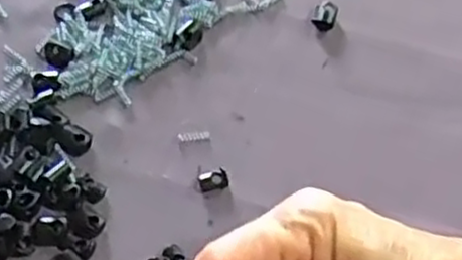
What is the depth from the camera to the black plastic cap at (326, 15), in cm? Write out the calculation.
Edges: (324, 1), (324, 33)
True size across the line of sight ≈ 1.8 cm
Size in pixels = 33 - 1 = 32 px
Focal length ≈ 720 px
Depth = focal length · true size / size in pixels = 720 · 1.8 / 32 = 40.5 cm
